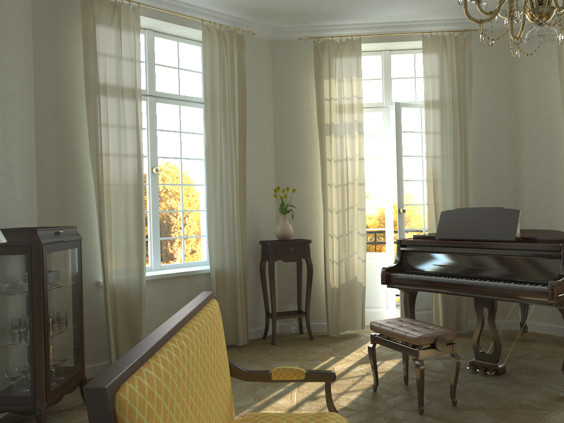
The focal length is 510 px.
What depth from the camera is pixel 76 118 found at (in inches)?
180

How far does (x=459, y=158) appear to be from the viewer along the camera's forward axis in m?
5.86

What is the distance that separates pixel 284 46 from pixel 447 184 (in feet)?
8.19

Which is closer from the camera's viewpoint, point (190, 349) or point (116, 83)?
point (190, 349)

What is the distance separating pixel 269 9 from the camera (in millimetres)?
5461

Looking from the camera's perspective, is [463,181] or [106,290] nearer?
[106,290]

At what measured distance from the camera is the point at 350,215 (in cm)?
594

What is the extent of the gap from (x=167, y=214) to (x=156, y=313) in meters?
1.08

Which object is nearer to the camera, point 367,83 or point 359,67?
point 359,67

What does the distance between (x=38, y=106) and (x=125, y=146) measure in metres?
0.78

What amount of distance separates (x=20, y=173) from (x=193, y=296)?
82.2 inches

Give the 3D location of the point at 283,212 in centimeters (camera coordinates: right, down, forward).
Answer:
(2, 1, 576)

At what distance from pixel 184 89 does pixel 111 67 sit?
45.2 inches

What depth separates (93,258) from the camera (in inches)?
183

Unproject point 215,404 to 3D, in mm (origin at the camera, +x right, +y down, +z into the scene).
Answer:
(-250, 723, 1924)

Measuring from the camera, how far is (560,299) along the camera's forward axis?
3.64 m

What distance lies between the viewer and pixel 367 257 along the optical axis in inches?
251

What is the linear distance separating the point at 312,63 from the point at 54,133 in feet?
10.0

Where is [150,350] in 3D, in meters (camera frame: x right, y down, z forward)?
(-0.37, 0.39, 1.42)

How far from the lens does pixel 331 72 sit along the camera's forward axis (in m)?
5.92

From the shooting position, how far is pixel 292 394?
4.06 m

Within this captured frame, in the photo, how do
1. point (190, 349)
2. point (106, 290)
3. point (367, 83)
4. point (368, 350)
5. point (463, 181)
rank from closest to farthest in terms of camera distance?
point (190, 349) < point (368, 350) < point (106, 290) < point (463, 181) < point (367, 83)

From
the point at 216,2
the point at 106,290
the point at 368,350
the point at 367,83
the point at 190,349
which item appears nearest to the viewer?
the point at 190,349
